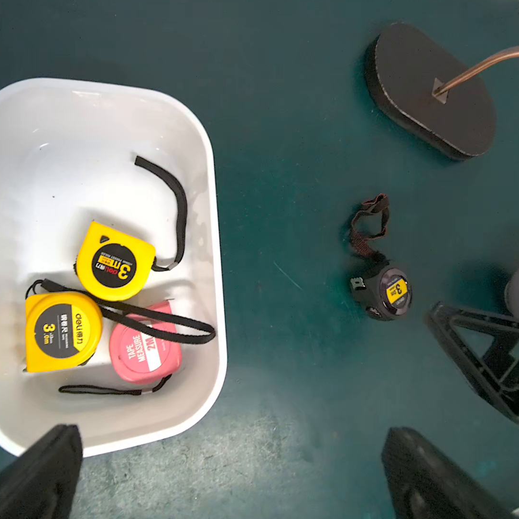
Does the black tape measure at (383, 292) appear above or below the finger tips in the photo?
Above

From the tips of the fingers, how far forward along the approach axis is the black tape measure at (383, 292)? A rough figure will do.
9 in

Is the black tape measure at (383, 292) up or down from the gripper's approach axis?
Down

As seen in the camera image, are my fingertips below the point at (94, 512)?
Nope

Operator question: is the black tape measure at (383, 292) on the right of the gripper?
Yep

